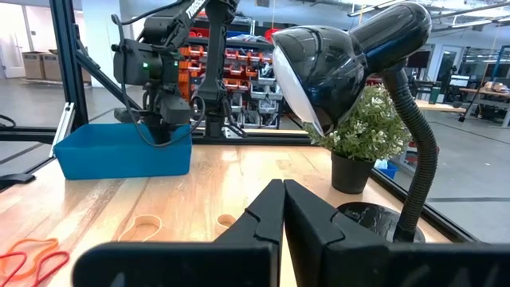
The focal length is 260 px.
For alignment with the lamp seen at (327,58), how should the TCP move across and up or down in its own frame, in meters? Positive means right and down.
[0.060, -0.046]
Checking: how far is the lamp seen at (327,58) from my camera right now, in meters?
0.260
